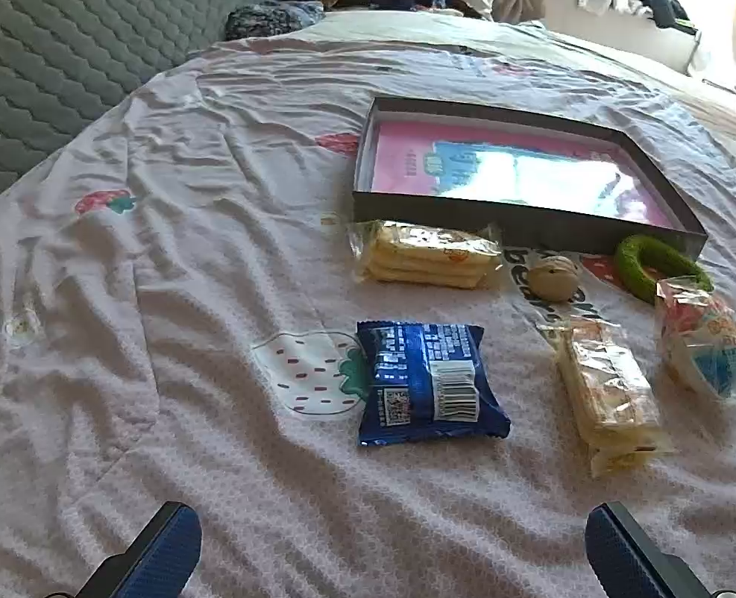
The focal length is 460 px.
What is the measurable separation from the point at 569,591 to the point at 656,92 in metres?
1.068

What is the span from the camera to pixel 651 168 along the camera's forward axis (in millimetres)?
420

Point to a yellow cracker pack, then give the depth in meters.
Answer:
(427, 253), 0.290 meters

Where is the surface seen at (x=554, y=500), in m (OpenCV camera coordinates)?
(0.081, 0.086, 0.174)

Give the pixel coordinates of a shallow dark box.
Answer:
[364,209]

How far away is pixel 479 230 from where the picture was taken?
321mm

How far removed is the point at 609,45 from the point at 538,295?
291.5cm

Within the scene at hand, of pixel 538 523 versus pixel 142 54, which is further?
pixel 142 54

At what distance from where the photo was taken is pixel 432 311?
0.276m

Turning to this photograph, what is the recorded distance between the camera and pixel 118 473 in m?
0.182

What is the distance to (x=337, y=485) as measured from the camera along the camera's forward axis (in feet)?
0.603

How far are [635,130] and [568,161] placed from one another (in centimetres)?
20.1

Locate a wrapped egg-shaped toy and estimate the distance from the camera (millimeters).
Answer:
(701, 347), 204 millimeters

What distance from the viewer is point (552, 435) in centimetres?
20.3

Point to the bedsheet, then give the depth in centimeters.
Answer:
[181,279], 28.8 centimeters

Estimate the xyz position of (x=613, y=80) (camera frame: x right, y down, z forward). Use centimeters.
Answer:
(50.6, -49.4, 81.0)

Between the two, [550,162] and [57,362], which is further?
[550,162]

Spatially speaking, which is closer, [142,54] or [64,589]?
[64,589]

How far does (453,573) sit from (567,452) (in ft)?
0.271

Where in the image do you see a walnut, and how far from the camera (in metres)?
(555, 277), 0.287 metres

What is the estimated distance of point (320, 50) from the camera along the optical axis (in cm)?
81.2

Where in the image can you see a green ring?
(662, 268)

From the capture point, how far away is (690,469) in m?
0.180
